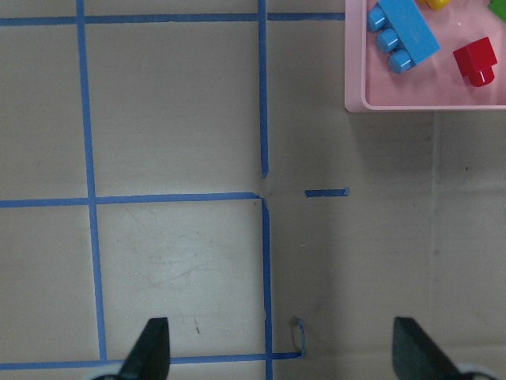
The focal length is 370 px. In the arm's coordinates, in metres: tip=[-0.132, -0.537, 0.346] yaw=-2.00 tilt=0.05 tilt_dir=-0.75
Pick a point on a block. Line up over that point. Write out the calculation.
Block: pixel (406, 36)
Where the gripper would land: (262, 216)
Gap right in the image ≈ 0.187 m
Gap up in the image ≈ 0.230 m
Image right, in the arm's axes = (cos(yaw), sin(yaw)) = (cos(-2.00), sin(-2.00)) = (-0.416, -0.909)
Image up, in the arm's axes = (-sin(yaw), cos(yaw)) = (0.909, -0.416)
Move = gap right · image right + gap up · image up = 0.187 · (-0.416, -0.909) + 0.230 · (0.909, -0.416) = (0.131, -0.266) m
New position = tip + move = (-0.132, -0.537) + (0.131, -0.266) = (-0.001, -0.803) m
Distance to move = √(0.131² + (-0.266)²) = 0.297 m
Lined up before moving (within 0.02 m)? 0.297 ≥ 0.02, so no
